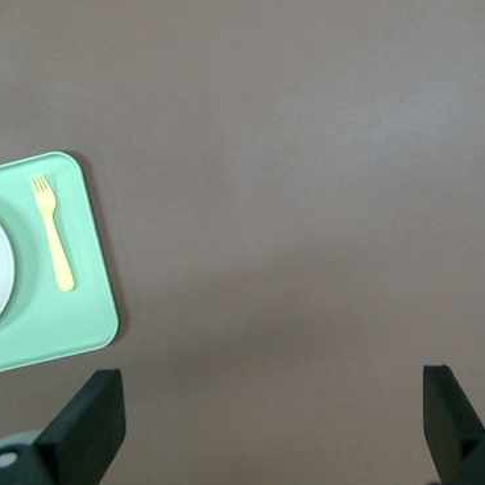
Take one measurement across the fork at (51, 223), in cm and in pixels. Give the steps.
Real size ≈ 15.7 cm
Edge pixels: (39, 176), (70, 291)
Size in pixels = sqrt((70 - 39)^2 + (291 - 176)^2) = 119 px
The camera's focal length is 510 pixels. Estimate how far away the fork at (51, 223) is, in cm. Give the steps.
Distance = focal length * real size / size in pixels = 510 * 15.7 / 119 = 67.3 cm
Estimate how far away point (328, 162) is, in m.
0.654
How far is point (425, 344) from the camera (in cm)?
65.0
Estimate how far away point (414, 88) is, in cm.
64.6
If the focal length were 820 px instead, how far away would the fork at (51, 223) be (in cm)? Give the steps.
Distance = focal length * real size / size in pixels = 820 * 15.7 / 119 = 108.2 cm
